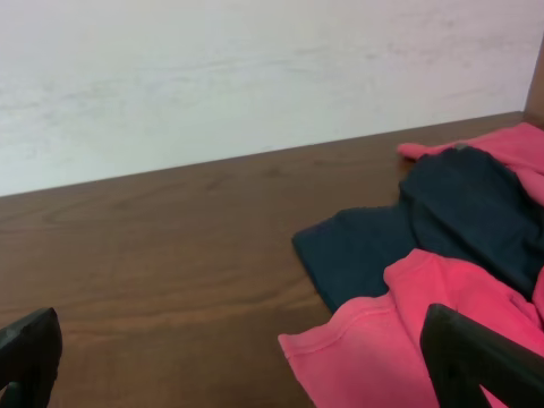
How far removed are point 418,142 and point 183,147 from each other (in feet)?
1.22

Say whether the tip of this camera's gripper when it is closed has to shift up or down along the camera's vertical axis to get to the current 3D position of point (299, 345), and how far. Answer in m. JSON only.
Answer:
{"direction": "down", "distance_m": 0.075}

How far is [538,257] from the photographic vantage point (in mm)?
289

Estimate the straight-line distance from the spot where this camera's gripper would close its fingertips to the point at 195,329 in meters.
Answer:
0.23

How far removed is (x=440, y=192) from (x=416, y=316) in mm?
151

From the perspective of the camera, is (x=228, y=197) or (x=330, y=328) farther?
(x=228, y=197)

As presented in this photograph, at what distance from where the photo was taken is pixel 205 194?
0.51m

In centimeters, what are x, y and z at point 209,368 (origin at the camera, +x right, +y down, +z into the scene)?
(-4.8, 12.6, 27.7)

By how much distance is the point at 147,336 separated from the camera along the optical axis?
0.31 metres

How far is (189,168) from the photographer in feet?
1.93

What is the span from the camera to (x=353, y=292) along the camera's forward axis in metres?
0.32

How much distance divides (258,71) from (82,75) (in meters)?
0.26

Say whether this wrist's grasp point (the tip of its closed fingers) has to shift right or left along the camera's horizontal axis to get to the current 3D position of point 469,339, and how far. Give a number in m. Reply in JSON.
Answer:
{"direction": "right", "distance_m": 0.051}

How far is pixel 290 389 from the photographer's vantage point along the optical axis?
0.26 m

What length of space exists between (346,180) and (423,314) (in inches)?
10.01

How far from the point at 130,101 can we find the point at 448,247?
45.8cm

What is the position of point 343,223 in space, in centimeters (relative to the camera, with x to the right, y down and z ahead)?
(7.4, 2.1, 39.3)

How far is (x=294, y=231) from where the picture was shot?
41.8cm

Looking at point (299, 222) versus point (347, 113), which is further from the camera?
point (347, 113)

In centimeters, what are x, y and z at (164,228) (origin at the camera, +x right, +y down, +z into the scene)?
(-13.3, 3.0, 44.6)

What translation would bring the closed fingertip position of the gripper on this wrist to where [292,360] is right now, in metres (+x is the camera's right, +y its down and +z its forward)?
(0.024, 0.083, 0.182)

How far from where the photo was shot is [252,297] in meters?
0.34

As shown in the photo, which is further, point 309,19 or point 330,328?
point 309,19

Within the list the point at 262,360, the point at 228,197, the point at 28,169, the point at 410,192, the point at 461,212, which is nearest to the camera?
the point at 262,360

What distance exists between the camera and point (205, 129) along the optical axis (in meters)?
0.58

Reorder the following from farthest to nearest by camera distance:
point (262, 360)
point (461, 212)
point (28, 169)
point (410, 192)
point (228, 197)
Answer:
1. point (28, 169)
2. point (228, 197)
3. point (410, 192)
4. point (461, 212)
5. point (262, 360)

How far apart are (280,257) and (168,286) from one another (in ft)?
0.38
